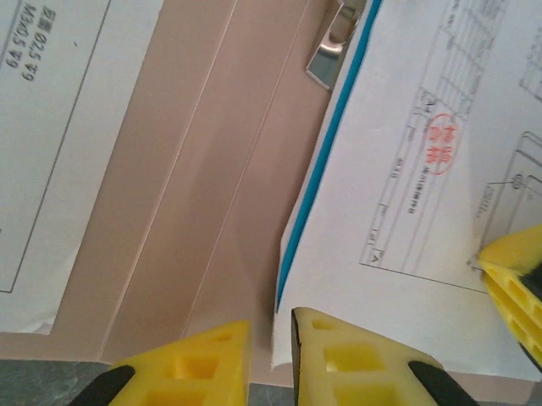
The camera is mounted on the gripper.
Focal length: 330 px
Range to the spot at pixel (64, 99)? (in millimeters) 84
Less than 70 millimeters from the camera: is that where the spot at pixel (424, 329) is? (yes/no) no
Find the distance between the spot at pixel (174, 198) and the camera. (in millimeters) 99
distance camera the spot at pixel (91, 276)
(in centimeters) 9.4
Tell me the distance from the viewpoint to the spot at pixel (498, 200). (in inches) 6.4
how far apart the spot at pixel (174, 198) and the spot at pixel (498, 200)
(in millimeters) 155
